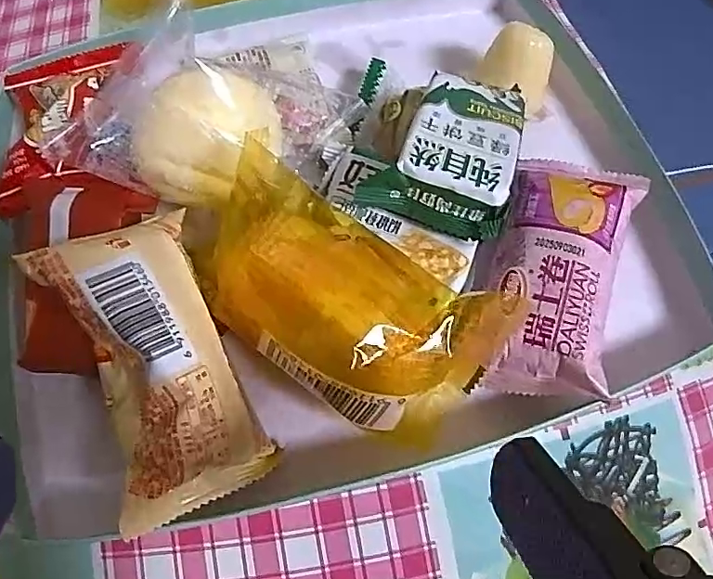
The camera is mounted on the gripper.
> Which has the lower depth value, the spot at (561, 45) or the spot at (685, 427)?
The spot at (685, 427).
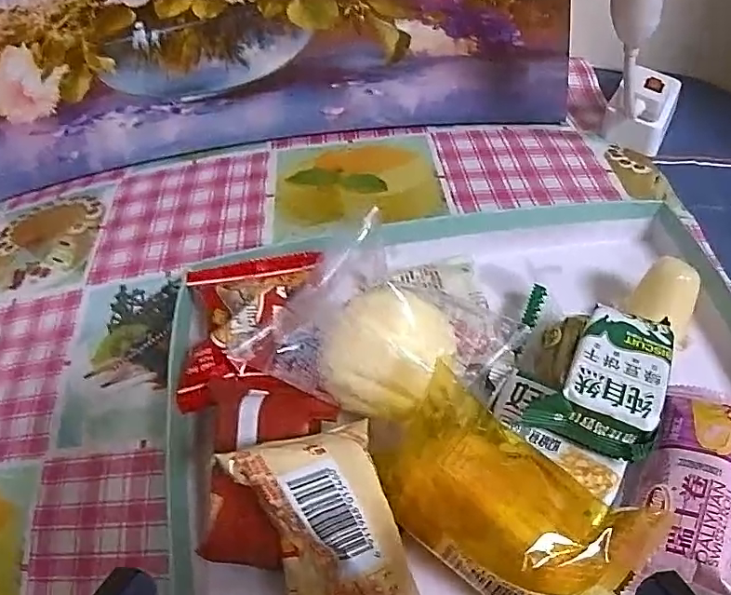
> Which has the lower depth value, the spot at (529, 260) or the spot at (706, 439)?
The spot at (706, 439).
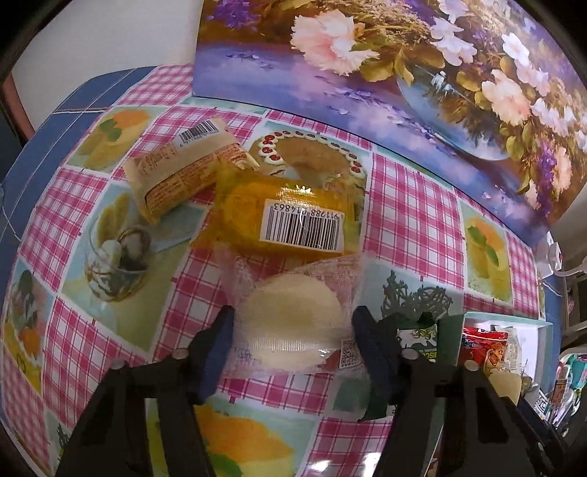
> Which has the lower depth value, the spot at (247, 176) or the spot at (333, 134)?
The spot at (247, 176).
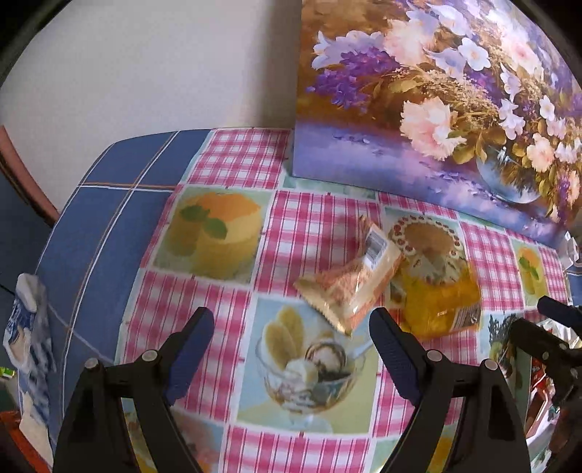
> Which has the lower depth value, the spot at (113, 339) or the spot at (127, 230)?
The spot at (113, 339).
